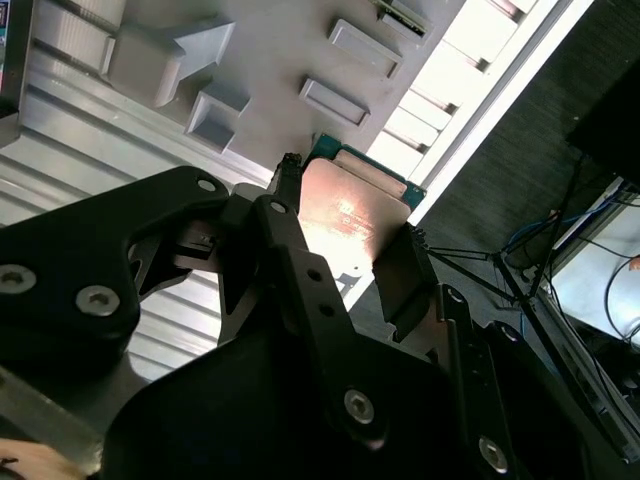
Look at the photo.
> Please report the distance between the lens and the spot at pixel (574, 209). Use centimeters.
125.4 centimeters
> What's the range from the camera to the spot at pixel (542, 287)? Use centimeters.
107.9 centimeters
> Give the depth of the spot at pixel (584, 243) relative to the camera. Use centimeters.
120.2 centimeters
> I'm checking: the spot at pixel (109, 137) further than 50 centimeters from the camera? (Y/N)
N
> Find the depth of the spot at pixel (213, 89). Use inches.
11.9 inches
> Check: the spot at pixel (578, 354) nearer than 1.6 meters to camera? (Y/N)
Y
